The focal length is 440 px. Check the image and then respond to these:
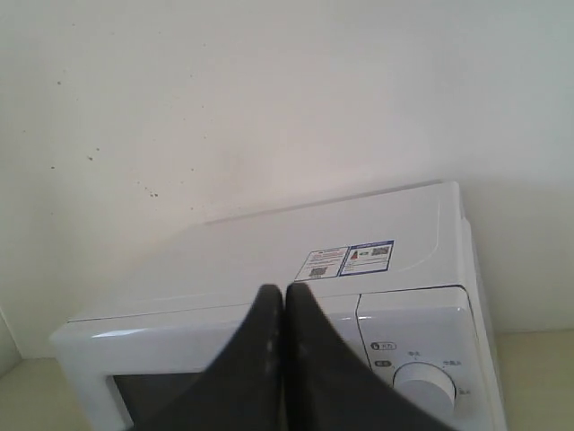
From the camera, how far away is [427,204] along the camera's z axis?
1.733 ft

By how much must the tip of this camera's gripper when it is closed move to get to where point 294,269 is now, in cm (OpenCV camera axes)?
(1.0, 4.5, 34.3)

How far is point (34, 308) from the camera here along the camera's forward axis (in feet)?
3.278

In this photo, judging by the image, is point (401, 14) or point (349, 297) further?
point (401, 14)

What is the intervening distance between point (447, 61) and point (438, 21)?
0.161 feet

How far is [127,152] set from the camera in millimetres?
775

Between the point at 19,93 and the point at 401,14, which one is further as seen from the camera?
the point at 19,93

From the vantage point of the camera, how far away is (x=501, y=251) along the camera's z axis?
614 millimetres

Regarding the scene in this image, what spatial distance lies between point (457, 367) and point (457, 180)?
1.078ft

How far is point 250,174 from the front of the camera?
27.94 inches

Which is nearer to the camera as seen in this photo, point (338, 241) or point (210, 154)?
point (338, 241)

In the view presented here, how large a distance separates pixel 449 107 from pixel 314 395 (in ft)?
1.861

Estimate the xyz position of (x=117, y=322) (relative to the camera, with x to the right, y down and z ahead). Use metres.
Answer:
(-0.178, 0.134, 0.474)

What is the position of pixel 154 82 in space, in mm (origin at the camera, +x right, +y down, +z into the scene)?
(-209, -184, 712)

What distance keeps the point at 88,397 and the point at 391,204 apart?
42.0 cm

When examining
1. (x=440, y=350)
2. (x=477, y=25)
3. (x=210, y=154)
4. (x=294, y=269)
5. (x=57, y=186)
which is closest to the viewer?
(x=440, y=350)

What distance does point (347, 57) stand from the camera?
59.8 cm

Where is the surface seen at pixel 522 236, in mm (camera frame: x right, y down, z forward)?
(318, 53, 598)

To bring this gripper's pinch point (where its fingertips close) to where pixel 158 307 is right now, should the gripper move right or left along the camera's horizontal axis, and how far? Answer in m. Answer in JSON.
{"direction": "left", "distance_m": 0.137}

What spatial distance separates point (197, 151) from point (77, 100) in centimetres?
23.9

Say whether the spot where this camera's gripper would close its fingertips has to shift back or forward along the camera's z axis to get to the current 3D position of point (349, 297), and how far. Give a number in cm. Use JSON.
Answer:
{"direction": "forward", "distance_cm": 25.4}

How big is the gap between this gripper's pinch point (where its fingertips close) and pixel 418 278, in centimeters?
27.1

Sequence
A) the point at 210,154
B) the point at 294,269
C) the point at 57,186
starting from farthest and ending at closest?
the point at 57,186
the point at 210,154
the point at 294,269

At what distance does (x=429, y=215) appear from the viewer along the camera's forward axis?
1.621 ft

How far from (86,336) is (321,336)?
0.450 metres

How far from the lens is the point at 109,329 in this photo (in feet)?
1.514

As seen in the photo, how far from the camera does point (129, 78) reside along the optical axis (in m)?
0.725
